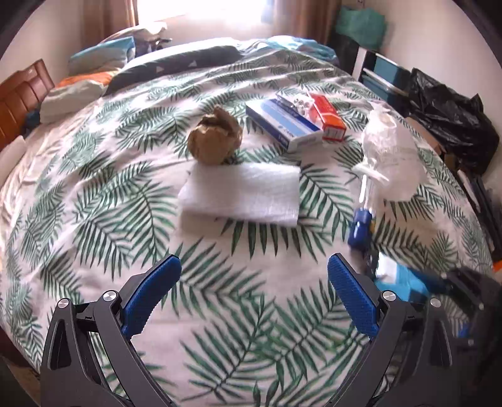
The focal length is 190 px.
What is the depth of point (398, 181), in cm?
17.9
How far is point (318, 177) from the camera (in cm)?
23.6
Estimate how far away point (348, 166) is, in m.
0.25
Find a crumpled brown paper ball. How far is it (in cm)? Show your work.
Location: (215, 139)
Edges: (196, 160), (234, 116)
Apparent size = √((234 − 196)² + (160 − 116)²) = 58 px
Physical size ≈ 6.8 cm
Depth = focal length × physical size / apparent size = 190 × 6.8 / 58 = 22.3 cm
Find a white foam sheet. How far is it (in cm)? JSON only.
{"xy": [242, 194], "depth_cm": 20.1}
